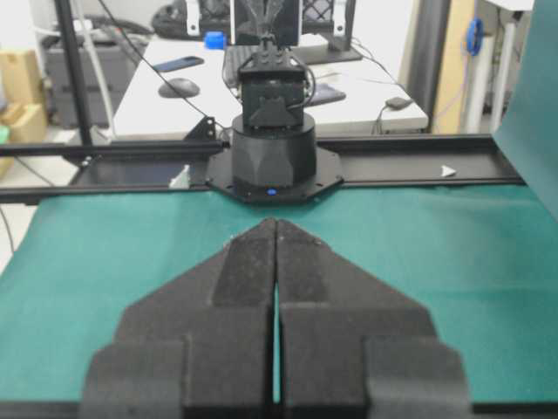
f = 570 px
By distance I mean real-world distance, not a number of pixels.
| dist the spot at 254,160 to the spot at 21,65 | 119.8 inches |
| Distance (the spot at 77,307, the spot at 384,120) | 27.7 inches |
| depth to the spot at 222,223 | 28.9 inches |
